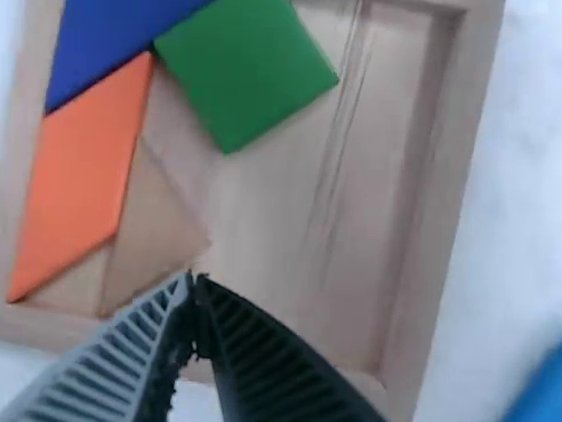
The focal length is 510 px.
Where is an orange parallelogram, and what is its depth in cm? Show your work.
Location: (81, 170)
Edges: (34, 166), (126, 188)
Apparent size = √((126 − 34)² + (188 − 166)²) = 95 px
True size ≈ 2.9 cm
Depth = focal length × true size ÷ apparent size = 510 × 2.9 ÷ 95 = 15.6 cm
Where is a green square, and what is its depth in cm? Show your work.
Location: (245, 58)
Edges: (187, 100), (302, 23)
Apparent size = √((302 − 187)² + (100 − 23)²) = 138 px
True size ≈ 4.0 cm
Depth = focal length × true size ÷ apparent size = 510 × 4.0 ÷ 138 = 14.8 cm
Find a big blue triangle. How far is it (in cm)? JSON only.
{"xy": [134, 9], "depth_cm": 15.3}
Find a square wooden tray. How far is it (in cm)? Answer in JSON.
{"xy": [481, 95], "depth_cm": 14.7}
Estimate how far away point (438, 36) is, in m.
0.149
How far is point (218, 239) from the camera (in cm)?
15.1
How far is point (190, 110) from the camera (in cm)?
15.4
